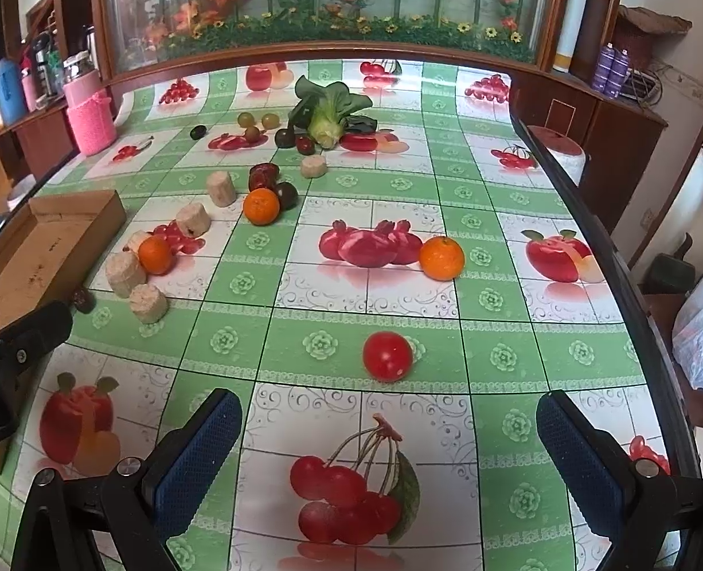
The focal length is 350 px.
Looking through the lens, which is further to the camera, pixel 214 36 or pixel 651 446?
pixel 214 36

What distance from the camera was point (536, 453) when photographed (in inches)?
6.81

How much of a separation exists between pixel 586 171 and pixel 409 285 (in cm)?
132.9

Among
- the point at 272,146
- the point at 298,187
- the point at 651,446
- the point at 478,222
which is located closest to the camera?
the point at 651,446

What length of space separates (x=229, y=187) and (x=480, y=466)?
1.029ft

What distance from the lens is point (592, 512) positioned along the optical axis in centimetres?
5.6

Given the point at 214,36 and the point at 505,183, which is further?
the point at 214,36

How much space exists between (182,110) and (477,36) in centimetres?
108.9

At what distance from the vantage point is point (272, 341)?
232mm

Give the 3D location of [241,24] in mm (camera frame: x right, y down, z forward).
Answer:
(-445, -981, 1025)

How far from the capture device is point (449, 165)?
39.6cm

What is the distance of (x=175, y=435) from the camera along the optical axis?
79 millimetres

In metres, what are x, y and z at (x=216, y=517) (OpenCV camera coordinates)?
(-0.077, 0.125, 0.152)

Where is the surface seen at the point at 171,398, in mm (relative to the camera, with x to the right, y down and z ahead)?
(-118, 72, 199)

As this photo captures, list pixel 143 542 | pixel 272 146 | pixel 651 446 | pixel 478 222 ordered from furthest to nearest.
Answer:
1. pixel 272 146
2. pixel 478 222
3. pixel 651 446
4. pixel 143 542

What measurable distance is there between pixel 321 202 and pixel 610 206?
59.20 inches

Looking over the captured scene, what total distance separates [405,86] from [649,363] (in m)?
0.525

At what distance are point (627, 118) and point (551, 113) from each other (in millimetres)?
325

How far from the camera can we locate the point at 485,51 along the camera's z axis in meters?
1.043

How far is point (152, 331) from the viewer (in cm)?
23.5

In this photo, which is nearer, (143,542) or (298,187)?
(143,542)

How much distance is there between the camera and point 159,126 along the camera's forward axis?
511 mm

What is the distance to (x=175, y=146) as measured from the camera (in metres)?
0.443
